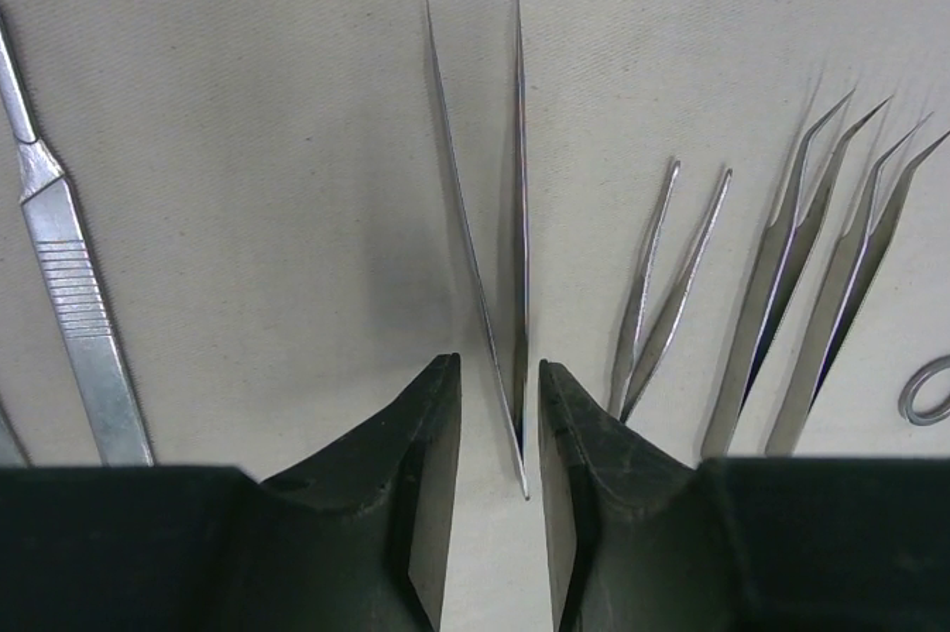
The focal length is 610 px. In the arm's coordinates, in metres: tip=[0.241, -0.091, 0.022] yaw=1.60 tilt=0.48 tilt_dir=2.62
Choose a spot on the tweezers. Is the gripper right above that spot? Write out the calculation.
Tweezers: at (857, 254)
Spot straight below the gripper: (488, 353)
Error right in the image ≈ 0.108 m
Error up in the image ≈ 0.017 m
Image right, in the arm's axes = (cos(yaw), sin(yaw)) = (cos(1.60), sin(1.60)) = (-0.029, 1.000)
Image up, in the arm's axes = (-sin(yaw), cos(yaw)) = (-1.000, -0.029)
Move = error right * image right + error up * image up = 0.108 * (-0.029, 1.000) + 0.017 * (-1.000, -0.029) = (-0.020, 0.108) m
Target = tip + move = (0.241, -0.091) + (-0.020, 0.108) = (0.221, 0.017) m
Distance to move = sqrt((-0.020)^2 + 0.108^2) = 0.110 m
Lined up (within 0.02 m)? 0.110 >= 0.02, so no
